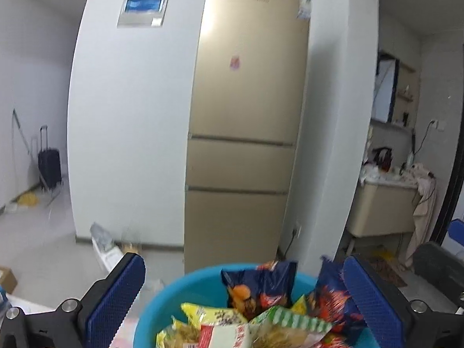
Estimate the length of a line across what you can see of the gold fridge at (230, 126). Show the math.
Actual size ~ 51.9 cm
Edges: (189, 123), (298, 133)
Size in pixels = sqrt((298 - 189)**2 + (133 - 123)**2) = 109 px
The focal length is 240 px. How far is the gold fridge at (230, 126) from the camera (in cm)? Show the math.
Distance = focal length * actual size / size in pixels = 240 * 51.9 / 109 = 114.3 cm
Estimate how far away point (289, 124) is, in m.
1.106
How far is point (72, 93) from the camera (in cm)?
126.1
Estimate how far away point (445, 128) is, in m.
1.494
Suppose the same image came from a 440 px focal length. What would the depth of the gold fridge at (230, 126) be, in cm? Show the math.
Distance = focal length * actual size / size in pixels = 440 * 51.9 / 109 = 209.5 cm
